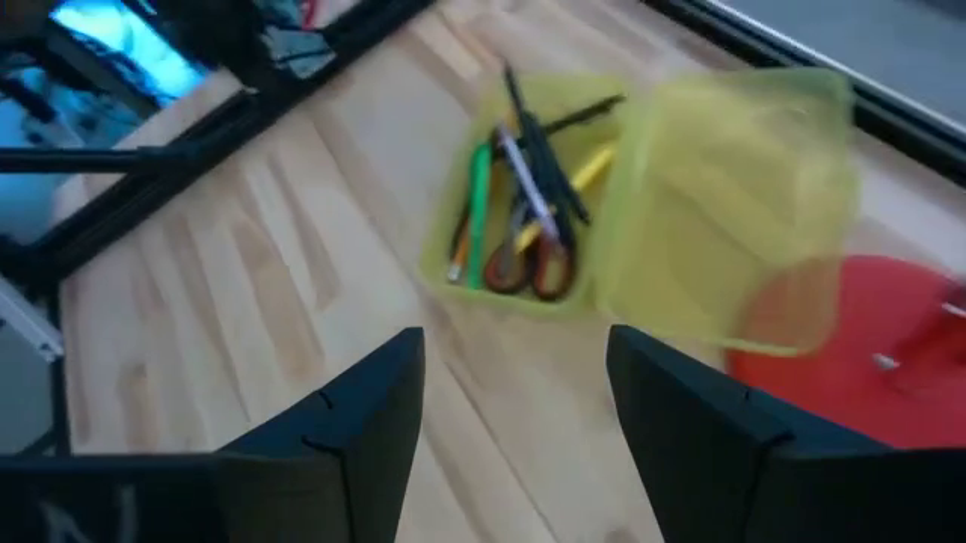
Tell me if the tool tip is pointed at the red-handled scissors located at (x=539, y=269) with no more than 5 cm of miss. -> No.
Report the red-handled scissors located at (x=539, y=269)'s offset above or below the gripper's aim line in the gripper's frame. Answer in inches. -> The up/down offset of the red-handled scissors located at (x=539, y=269) from the tool axis, in gripper coordinates, is 3.1 in down.
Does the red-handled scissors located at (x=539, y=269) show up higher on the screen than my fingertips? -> Yes.
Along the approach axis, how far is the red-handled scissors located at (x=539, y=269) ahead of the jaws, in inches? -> The red-handled scissors located at (x=539, y=269) is 10.7 in ahead.
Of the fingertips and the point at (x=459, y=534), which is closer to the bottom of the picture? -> The point at (x=459, y=534) is closer to the bottom edge than the fingertips.
